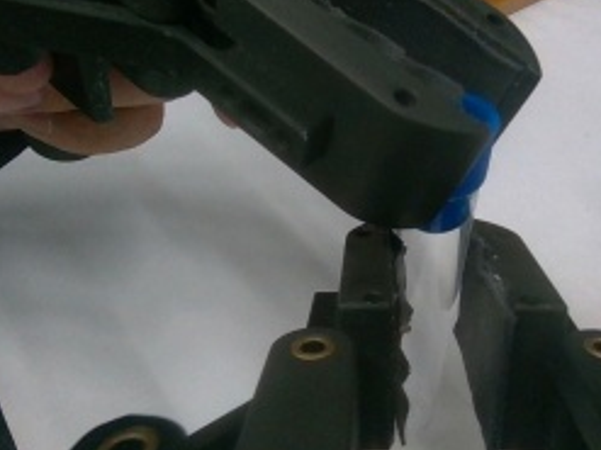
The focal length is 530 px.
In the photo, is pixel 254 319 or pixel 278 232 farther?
pixel 278 232

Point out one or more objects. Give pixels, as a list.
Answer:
- clear tube (441, 266)

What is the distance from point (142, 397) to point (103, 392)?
0.65 inches

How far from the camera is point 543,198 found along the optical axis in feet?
0.889

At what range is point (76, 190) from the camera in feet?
1.027

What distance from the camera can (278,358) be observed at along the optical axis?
6.8cm

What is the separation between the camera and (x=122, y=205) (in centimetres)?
30.1

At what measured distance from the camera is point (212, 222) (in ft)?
0.936

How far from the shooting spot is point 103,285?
0.264 metres

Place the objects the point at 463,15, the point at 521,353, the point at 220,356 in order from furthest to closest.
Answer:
the point at 220,356 > the point at 463,15 > the point at 521,353

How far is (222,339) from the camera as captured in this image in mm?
236

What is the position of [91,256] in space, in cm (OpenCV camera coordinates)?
(-10.2, 1.6, 27.8)

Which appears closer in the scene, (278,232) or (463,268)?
(463,268)

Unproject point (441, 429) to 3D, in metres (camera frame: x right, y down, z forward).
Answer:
(0.054, 0.079, 0.196)

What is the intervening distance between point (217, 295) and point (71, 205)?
10.8 centimetres

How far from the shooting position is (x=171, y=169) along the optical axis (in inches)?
12.52

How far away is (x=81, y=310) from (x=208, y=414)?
0.084 metres

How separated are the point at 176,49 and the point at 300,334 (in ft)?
0.178
